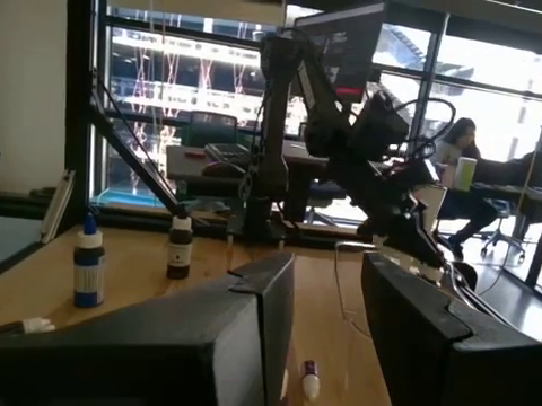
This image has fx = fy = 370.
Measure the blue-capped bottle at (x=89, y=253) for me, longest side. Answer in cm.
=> 11.8cm, roughly.
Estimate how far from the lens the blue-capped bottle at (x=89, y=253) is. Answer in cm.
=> Somewhere near 44.5cm.
